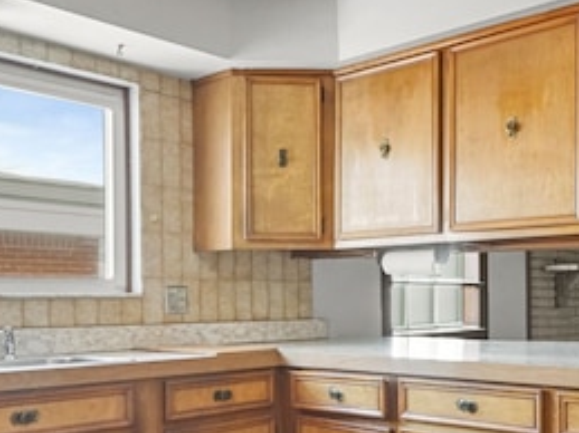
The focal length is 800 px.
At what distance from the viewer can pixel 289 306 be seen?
12.6ft

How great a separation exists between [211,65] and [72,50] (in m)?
0.54

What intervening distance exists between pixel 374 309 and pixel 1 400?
2107 millimetres

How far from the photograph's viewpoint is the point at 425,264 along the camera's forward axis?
3.53 m

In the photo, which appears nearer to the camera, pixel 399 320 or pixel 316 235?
pixel 316 235

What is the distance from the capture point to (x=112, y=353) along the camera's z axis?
3.26 m

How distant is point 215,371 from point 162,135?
3.87 feet

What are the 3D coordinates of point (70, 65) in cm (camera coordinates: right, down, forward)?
(-83, -57, 336)

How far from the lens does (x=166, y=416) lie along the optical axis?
2.81 meters

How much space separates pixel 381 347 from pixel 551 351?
2.40 feet

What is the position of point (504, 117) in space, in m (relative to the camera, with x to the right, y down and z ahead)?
(0.79, -0.37, 2.91)

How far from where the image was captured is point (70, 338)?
324cm

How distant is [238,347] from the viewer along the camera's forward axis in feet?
10.9

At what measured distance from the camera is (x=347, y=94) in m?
3.48

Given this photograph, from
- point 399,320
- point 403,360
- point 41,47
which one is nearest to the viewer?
point 403,360

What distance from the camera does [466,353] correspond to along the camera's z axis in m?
2.79

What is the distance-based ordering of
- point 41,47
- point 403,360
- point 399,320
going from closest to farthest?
point 403,360
point 41,47
point 399,320

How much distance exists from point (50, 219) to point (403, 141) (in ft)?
4.72

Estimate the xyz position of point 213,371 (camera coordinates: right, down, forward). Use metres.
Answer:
(-0.27, 0.57, 2.93)

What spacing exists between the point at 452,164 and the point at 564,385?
1.13m

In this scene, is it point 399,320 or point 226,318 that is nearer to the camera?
point 226,318

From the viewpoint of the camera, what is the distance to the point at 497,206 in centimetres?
290
